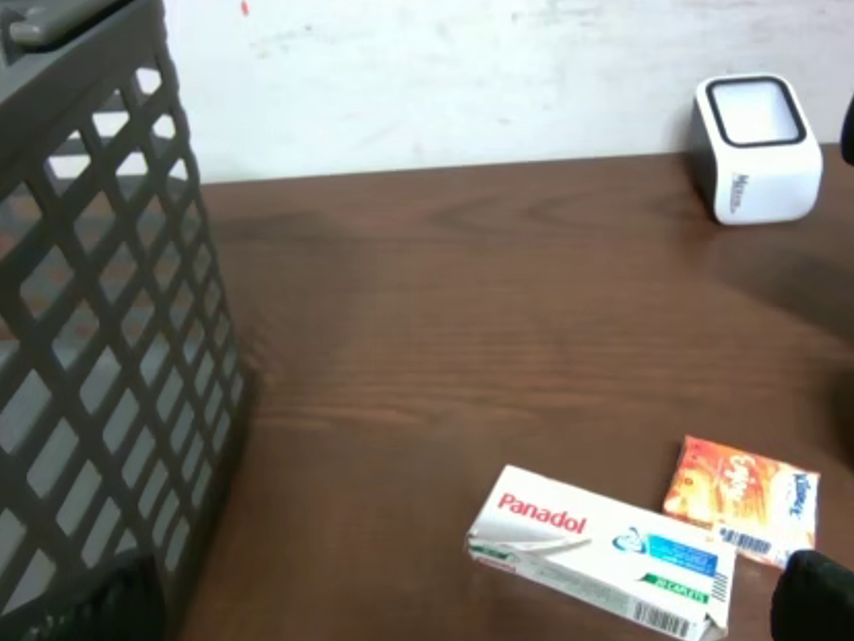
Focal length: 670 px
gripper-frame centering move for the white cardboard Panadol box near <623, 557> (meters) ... 0.078 to the right / 0.166 down
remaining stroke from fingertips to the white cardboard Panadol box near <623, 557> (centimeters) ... 18.1
